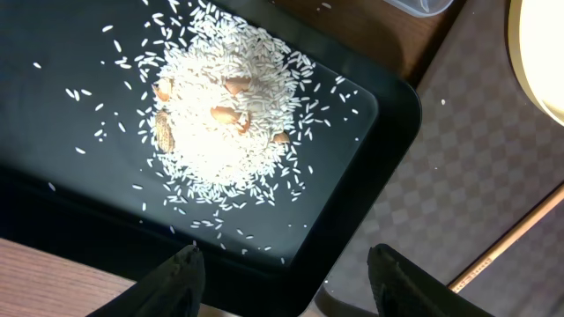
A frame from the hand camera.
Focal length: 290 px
Does the TCP fall short of the black tray at pixel (62,221) after 150 mm along its heading? Return a boolean. Answer: False
Lateral offset, tool tip to the black tray at pixel (62,221)? Use mm. No need to be exact. Answer: left: 148
